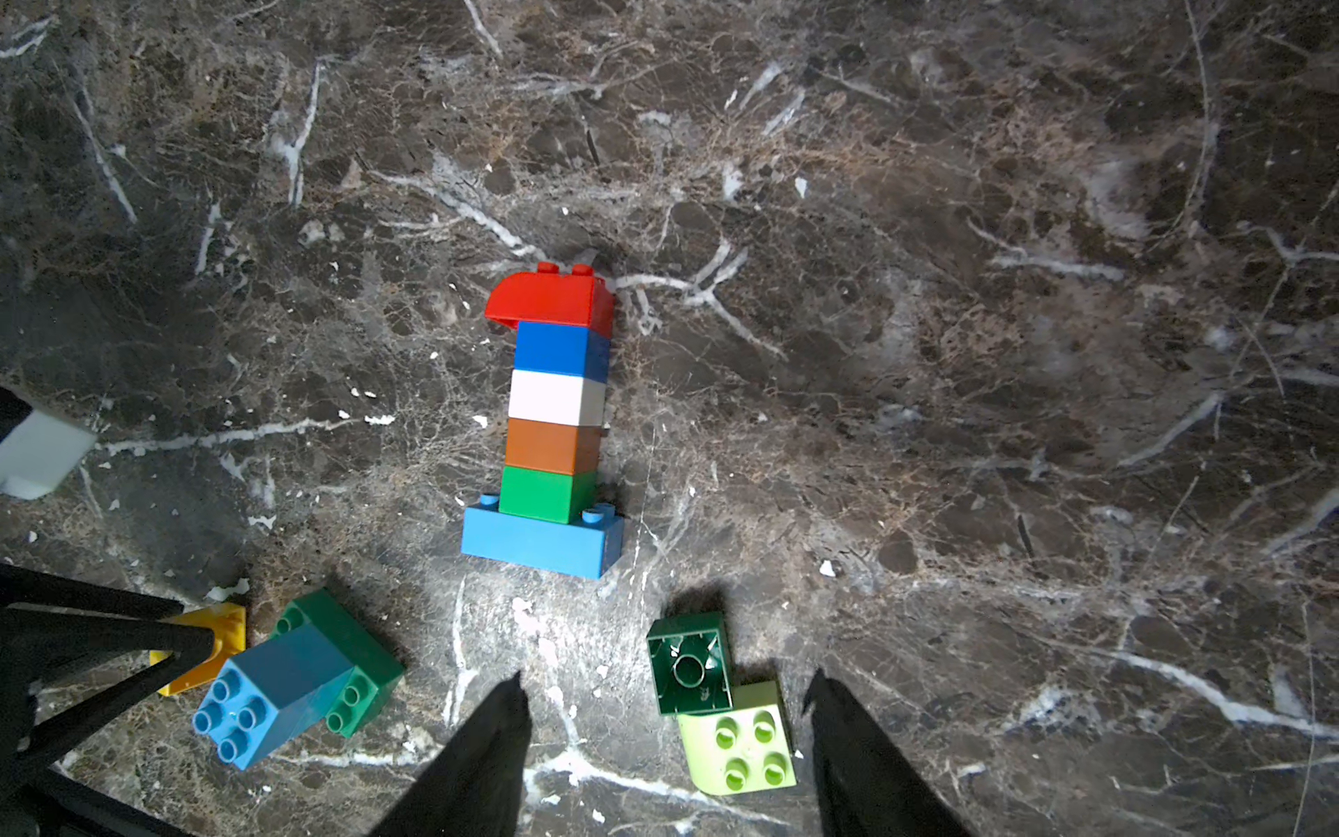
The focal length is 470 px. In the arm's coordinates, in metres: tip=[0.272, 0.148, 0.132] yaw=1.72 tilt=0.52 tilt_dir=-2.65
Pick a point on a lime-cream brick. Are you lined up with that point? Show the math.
Lime-cream brick: pixel (740, 740)
Spot straight below the gripper: (716, 556)
Error right in the image ~ 0.011 m
Error up in the image ~ -0.066 m
Image right, in the arm's axes = (cos(yaw), sin(yaw)) = (cos(1.72), sin(1.72)) = (-0.149, 0.989)
Image up, in the arm's axes = (-sin(yaw), cos(yaw)) = (-0.989, -0.149)
Move = error right * image right + error up * image up = 0.011 * (-0.149, 0.989) + (-0.066) * (-0.989, -0.149) = (0.064, 0.021) m
Target = tip + move = (0.272, 0.148) + (0.064, 0.021) = (0.336, 0.169) m
Length of the move = sqrt(0.064**2 + 0.021**2) = 0.067 m
Lined up (within 0.02 m)? 0.067 >= 0.02, so no
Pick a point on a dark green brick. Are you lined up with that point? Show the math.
Dark green brick: pixel (688, 669)
Spot straight below the gripper: (716, 556)
Error right in the image ~ -0.010 m
Error up in the image ~ -0.042 m
Image right, in the arm's axes = (cos(yaw), sin(yaw)) = (cos(1.72), sin(1.72)) = (-0.149, 0.989)
Image up, in the arm's axes = (-sin(yaw), cos(yaw)) = (-0.989, -0.149)
Move = error right * image right + error up * image up = -0.010 * (-0.149, 0.989) + (-0.042) * (-0.989, -0.149) = (0.043, -0.004) m
Target = tip + move = (0.272, 0.148) + (0.043, -0.004) = (0.315, 0.144) m
Length of the move = sqrt(0.043**2 + (-0.004)**2) = 0.043 m
Lined up (within 0.02 m)? 0.043 >= 0.02, so no
